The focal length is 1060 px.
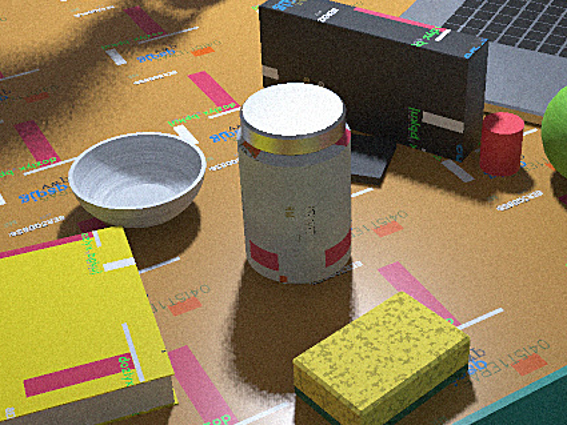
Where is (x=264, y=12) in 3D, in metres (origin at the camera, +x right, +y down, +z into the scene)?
(-0.015, -0.160, 0.844)

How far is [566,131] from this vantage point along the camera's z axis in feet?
2.439

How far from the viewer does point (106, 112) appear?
897mm

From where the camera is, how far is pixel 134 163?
0.805 meters

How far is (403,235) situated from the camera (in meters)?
0.746

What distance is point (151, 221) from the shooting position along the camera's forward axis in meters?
0.741

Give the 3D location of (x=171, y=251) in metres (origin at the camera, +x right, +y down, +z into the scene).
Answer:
(-0.078, 0.027, 0.743)

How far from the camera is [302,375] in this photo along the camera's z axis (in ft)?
2.005

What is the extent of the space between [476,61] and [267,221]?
0.217 m

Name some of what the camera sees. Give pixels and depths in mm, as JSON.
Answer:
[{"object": "bowl", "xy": [138, 179], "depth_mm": 804}, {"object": "cylinder", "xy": [500, 144], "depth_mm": 781}, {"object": "sponge", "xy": [380, 367], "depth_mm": 604}]

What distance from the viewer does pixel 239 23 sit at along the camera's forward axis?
1.021m

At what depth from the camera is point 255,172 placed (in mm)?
658

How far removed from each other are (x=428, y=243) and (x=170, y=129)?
252 millimetres
